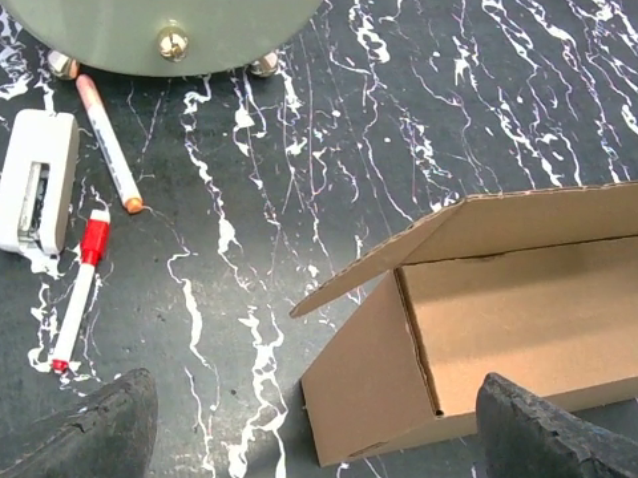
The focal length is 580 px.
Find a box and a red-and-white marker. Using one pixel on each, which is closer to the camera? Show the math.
Box: at (614, 291), depth ≈ 24.1 cm
Red-and-white marker: at (93, 240), depth ≈ 38.1 cm
Compare the depths: 24.1 < 38.1
Closer: box
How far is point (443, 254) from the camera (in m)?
0.216
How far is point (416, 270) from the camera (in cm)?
22.2
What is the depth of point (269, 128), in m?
0.466
